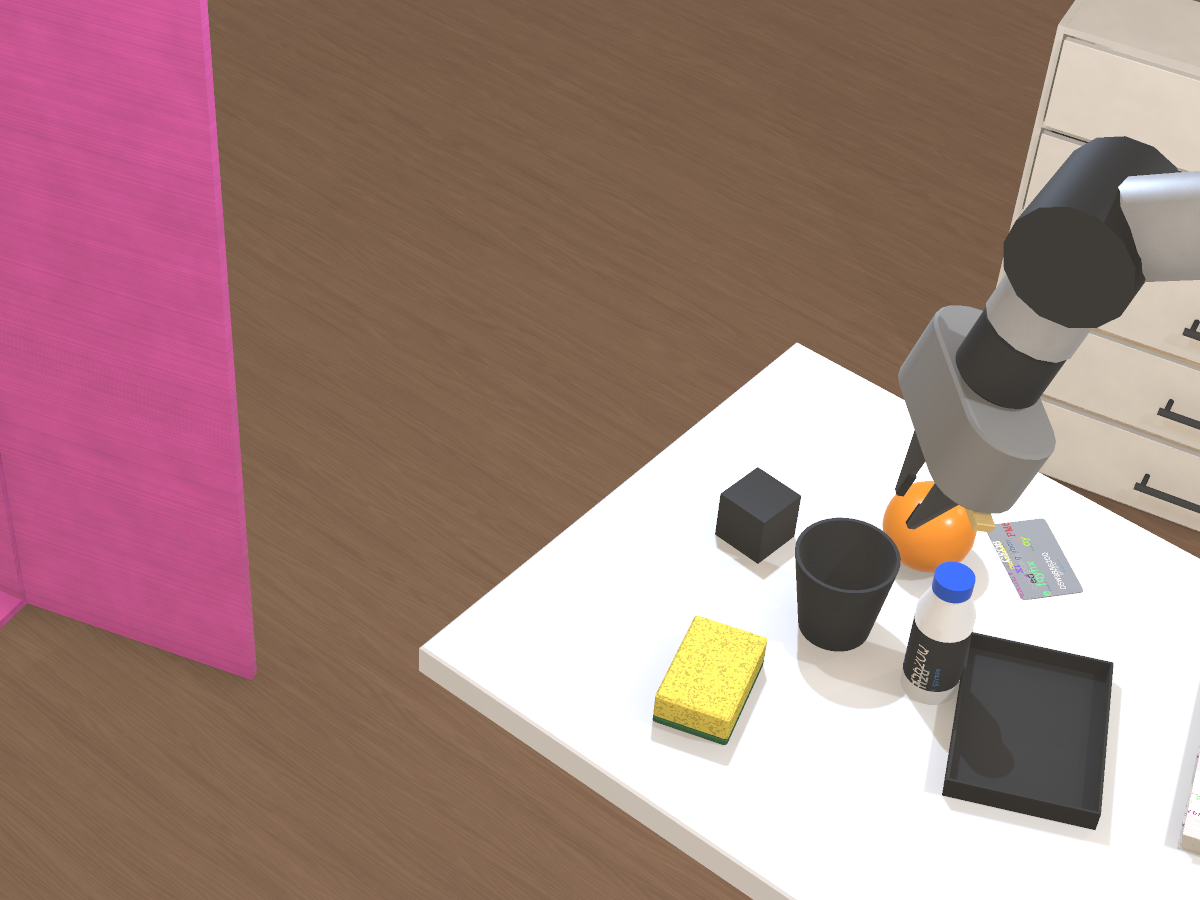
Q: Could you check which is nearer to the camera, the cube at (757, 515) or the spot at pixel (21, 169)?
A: The cube at (757, 515).
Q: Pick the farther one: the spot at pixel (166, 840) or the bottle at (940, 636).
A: The spot at pixel (166, 840).
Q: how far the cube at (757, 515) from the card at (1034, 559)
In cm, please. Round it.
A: ~24 centimeters.
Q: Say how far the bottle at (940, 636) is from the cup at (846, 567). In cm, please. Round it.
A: ~13 centimeters.
